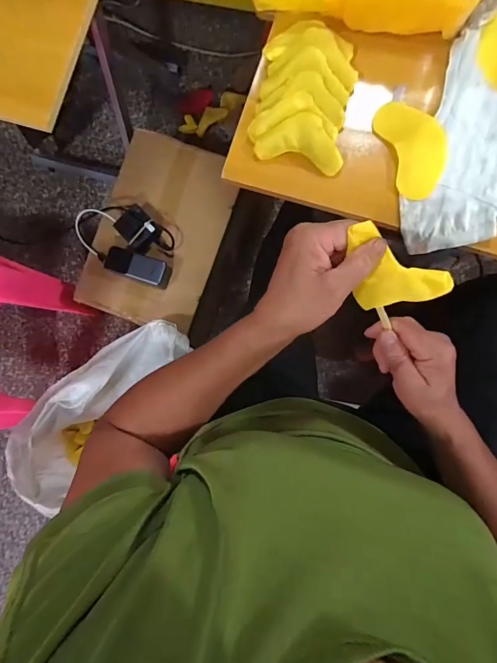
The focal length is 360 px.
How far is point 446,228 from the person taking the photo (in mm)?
432

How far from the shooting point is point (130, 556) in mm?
213

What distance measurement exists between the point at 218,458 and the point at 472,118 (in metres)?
0.484

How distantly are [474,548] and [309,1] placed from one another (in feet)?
1.962

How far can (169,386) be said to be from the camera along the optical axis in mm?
338

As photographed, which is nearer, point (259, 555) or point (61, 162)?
point (259, 555)

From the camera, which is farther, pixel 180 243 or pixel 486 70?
pixel 180 243

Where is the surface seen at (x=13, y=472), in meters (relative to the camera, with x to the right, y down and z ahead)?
(-0.388, 0.233, 0.603)

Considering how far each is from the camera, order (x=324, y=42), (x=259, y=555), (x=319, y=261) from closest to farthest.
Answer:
(x=259, y=555) → (x=319, y=261) → (x=324, y=42)

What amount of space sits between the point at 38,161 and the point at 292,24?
89.2 centimetres

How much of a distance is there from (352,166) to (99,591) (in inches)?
18.70

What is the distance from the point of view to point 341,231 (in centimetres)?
26.7

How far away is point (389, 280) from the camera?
0.286 metres

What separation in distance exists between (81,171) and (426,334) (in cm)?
105.5

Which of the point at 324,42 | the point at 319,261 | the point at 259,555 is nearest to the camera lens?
the point at 259,555

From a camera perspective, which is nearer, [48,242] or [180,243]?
[180,243]

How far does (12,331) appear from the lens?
3.426ft

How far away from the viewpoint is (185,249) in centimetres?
80.0

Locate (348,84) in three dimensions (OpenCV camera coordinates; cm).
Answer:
(12.4, -30.7, 45.2)

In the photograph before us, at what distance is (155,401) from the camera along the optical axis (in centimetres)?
33.9

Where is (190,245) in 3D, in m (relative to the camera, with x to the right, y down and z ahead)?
(-0.128, -0.189, 0.803)

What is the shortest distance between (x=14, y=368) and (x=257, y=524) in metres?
1.046

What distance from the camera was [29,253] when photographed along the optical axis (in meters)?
1.091
